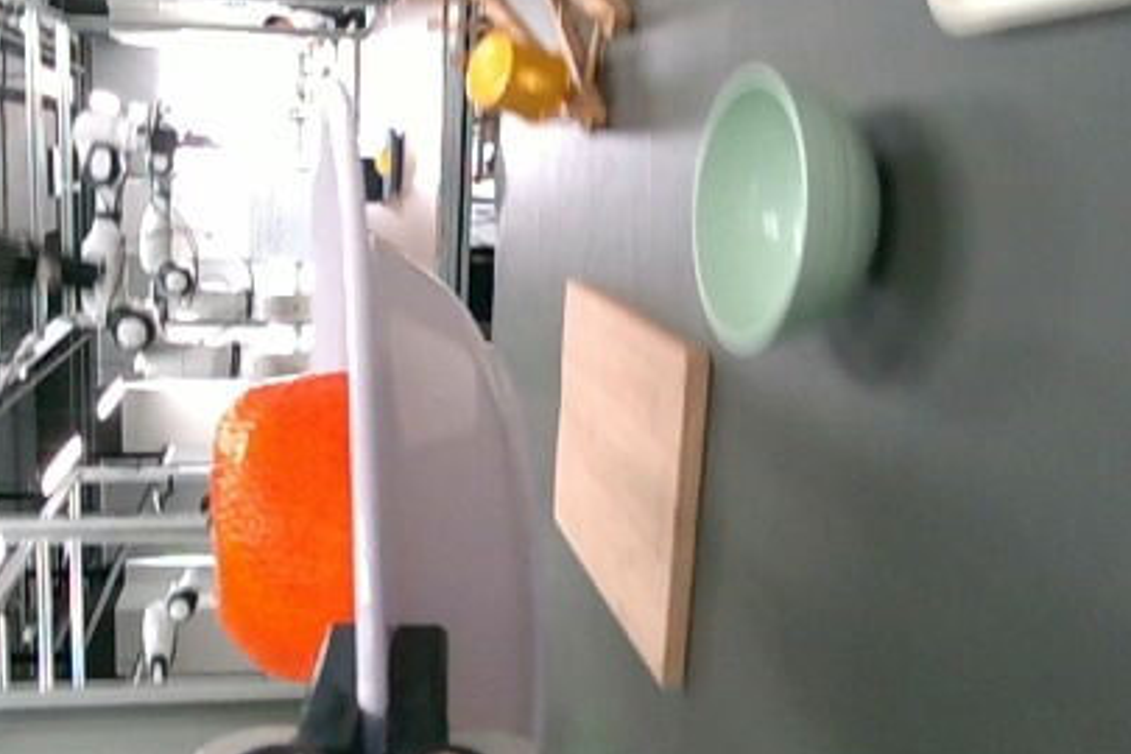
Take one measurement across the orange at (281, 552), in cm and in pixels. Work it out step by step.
Actual size ≈ 6.0 cm
Edge pixels: (275, 380), (286, 676)
Apparent size = √((286 - 275)² + (676 - 380)²) = 296 px
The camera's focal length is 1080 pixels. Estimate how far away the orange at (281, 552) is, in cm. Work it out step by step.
Depth = focal length × actual size / apparent size = 1080 × 6.0 / 296 = 21.9 cm
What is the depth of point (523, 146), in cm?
126.2
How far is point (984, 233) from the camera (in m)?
0.43
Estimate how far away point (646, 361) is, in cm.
80.2
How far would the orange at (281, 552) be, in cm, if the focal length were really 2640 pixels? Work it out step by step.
Depth = focal length × actual size / apparent size = 2640 × 6.0 / 296 = 53.5 cm
